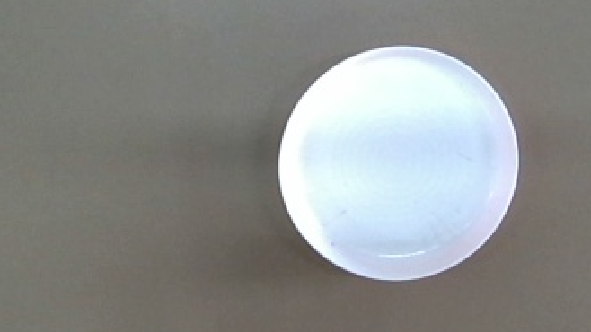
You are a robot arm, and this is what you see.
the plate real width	186 millimeters
